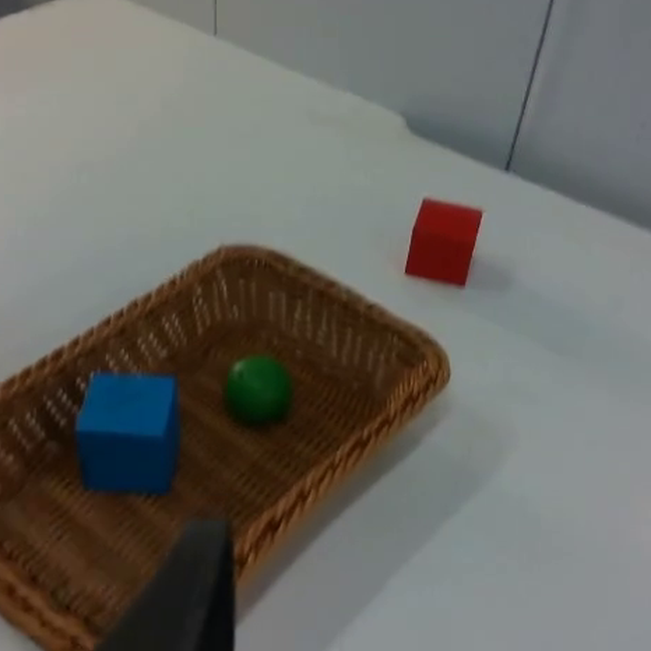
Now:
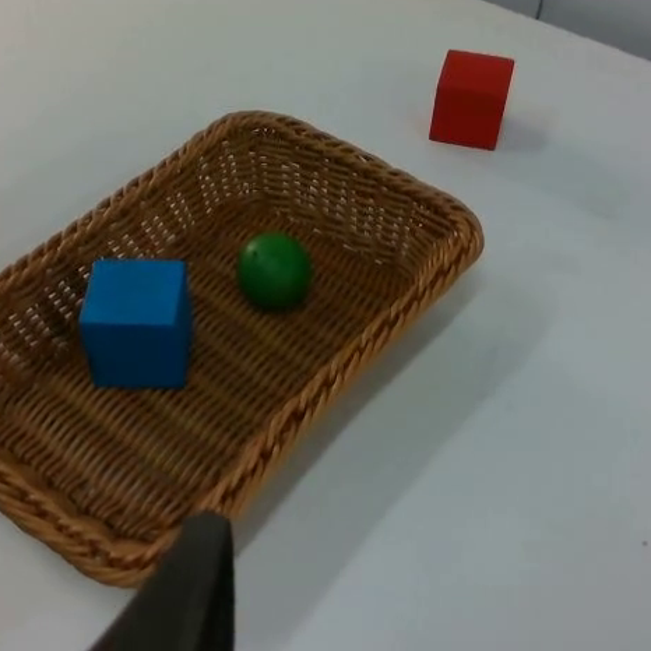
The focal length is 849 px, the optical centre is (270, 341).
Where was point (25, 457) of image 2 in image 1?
[14, 554]
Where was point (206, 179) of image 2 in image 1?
[199, 303]
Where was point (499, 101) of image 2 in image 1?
[468, 245]
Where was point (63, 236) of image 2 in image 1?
[65, 349]
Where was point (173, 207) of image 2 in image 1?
[168, 326]
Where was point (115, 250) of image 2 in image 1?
[111, 363]
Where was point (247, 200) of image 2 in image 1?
[236, 322]
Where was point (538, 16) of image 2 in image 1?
[508, 166]
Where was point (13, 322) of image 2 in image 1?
[12, 426]
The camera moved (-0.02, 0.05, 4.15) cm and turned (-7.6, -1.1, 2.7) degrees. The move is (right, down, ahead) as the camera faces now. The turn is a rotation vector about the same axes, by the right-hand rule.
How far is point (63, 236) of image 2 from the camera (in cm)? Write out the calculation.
In image 1: (65, 349)
Lens distortion: small
Corrected for the turn = (65, 349) rotated by (7.6, 1.1, -2.7) degrees = (79, 245)
Disparity in x = 79 − 63 = 16 px
Pixels from centre = 79 − 270 = -191 px
Depth = (focal length × move right − pixels from centre × move ahead) ÷ disparity = (849 × (-0.02) − (-191) × 4.15) ÷ 16 = (-16.98 − (-792.65)) ÷ 16 = 775.67 ÷ 16 = 48.5 cm
